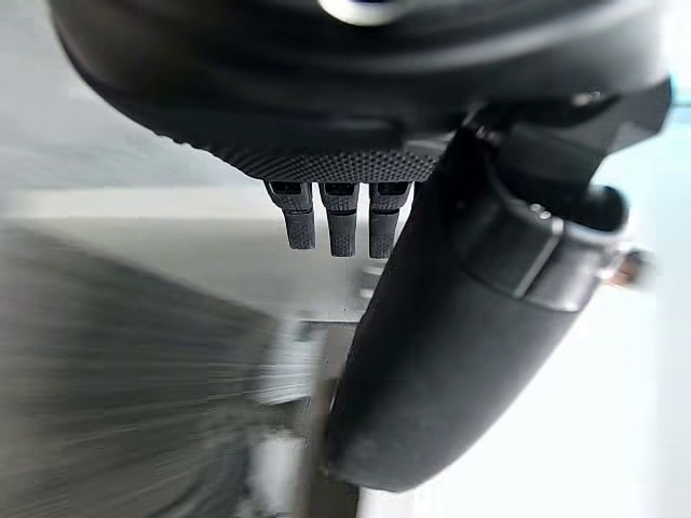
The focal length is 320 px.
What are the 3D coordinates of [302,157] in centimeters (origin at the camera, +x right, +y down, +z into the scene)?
(-1.4, -2.7, 7.5)

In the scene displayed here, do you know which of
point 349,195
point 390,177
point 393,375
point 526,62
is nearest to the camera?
point 526,62

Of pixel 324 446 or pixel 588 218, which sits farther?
pixel 324 446

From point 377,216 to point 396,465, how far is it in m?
0.092

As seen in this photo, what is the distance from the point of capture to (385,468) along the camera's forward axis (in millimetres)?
73

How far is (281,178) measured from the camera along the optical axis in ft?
0.293

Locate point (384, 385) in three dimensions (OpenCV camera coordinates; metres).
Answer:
(0.005, 0.021, 0.062)

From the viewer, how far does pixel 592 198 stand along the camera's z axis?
1.81 inches

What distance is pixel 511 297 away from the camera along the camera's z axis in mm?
46

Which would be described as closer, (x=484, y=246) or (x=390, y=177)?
(x=484, y=246)

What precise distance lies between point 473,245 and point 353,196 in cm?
8.4

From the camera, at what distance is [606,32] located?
3.5 cm

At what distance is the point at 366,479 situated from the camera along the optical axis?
0.077 metres

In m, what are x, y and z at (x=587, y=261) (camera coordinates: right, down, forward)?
(0.030, -0.002, 0.042)

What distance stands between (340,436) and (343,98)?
0.226 ft

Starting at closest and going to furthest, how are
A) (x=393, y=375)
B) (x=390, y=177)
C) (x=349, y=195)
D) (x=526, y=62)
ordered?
1. (x=526, y=62)
2. (x=393, y=375)
3. (x=390, y=177)
4. (x=349, y=195)

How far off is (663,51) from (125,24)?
67mm

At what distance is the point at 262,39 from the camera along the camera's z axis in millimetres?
39

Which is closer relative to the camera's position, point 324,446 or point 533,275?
point 533,275

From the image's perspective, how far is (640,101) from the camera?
0.041 metres

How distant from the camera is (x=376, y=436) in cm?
6.8

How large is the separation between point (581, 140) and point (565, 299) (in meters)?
0.021
